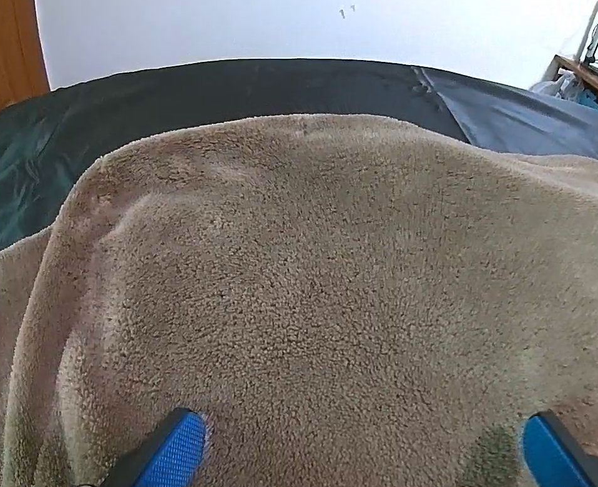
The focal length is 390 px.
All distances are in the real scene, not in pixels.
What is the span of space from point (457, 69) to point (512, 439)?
1.590m

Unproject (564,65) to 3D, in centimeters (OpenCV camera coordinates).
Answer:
(106.6, -81.6, 121.2)

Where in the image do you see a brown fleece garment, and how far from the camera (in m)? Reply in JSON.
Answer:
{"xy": [371, 314], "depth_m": 0.141}

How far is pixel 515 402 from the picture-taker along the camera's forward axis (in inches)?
4.55

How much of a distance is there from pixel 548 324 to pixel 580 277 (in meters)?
0.040

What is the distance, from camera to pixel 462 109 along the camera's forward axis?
32.2 cm

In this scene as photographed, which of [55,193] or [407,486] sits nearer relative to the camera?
[407,486]

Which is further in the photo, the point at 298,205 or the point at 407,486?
the point at 298,205

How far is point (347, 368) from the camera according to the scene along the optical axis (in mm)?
127

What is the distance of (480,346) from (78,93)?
0.444 meters

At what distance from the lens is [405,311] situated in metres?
0.142

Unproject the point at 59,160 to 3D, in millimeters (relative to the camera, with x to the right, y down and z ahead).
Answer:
(-192, -71, 257)

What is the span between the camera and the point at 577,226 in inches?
6.71

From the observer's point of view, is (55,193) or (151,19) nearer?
(55,193)

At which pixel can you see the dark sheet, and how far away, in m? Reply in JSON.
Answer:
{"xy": [59, 126], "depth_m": 0.302}

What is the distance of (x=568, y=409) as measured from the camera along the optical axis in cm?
11.1

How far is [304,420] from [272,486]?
2.4 cm

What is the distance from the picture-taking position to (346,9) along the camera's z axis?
48.51 inches

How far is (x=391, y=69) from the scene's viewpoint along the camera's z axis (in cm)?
38.3
